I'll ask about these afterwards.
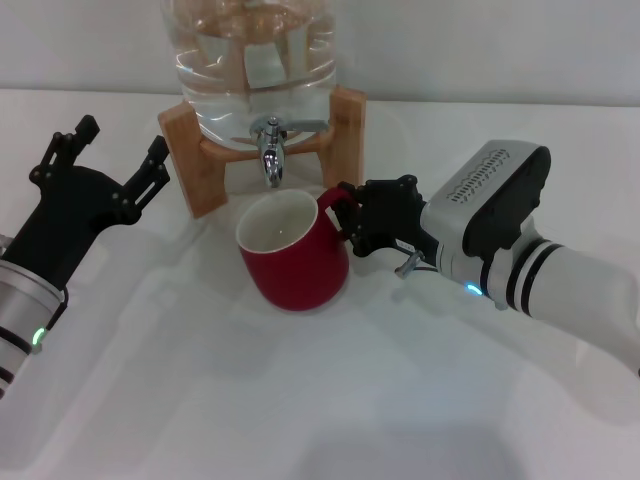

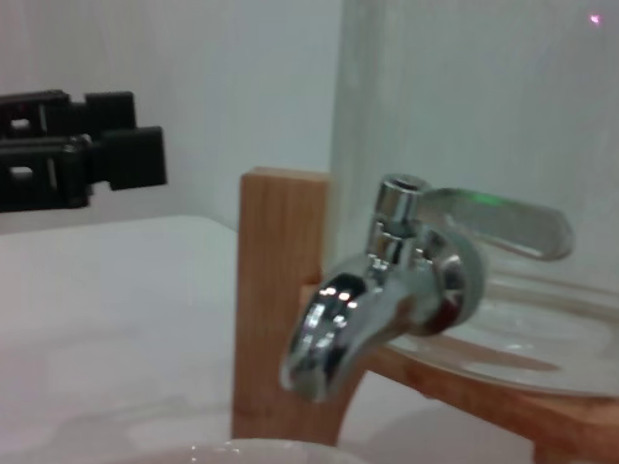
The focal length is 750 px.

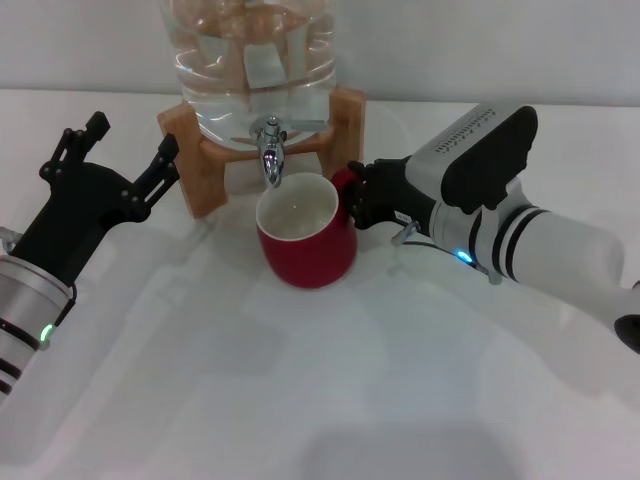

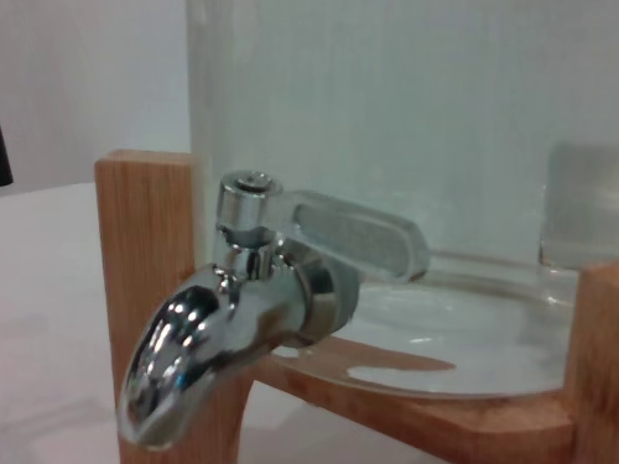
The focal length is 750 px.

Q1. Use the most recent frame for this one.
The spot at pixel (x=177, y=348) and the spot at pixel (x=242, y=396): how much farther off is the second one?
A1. The spot at pixel (x=242, y=396) is 4.8 in farther back.

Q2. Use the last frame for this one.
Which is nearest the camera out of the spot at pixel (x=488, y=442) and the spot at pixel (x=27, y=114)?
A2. The spot at pixel (x=488, y=442) is closer to the camera.

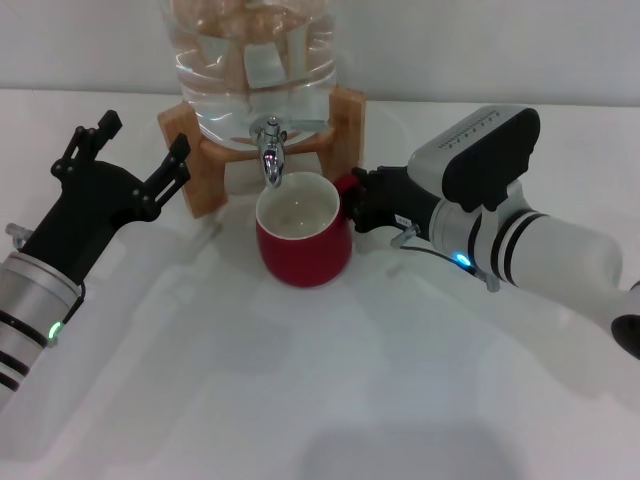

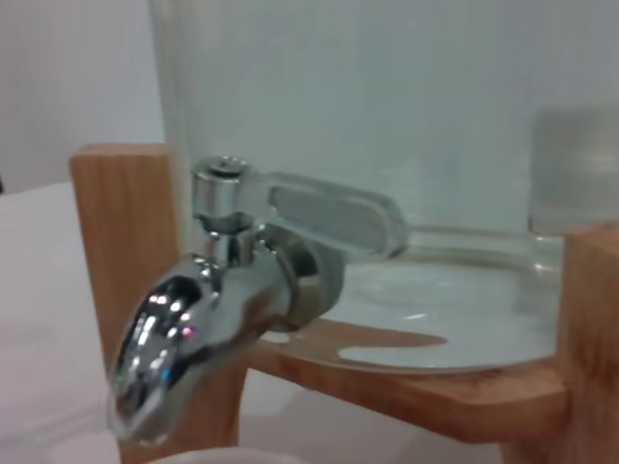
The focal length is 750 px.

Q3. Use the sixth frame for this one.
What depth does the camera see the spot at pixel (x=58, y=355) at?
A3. It's about 16.7 in away.

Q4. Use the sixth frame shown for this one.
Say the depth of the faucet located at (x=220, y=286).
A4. 6.7 in from the camera.

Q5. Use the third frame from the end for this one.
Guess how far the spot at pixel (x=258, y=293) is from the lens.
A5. It's about 6.9 in away.

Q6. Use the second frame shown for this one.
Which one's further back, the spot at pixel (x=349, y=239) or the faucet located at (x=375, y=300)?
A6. The spot at pixel (x=349, y=239), I'd say.

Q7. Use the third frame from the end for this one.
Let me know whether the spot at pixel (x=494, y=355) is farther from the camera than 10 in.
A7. nope

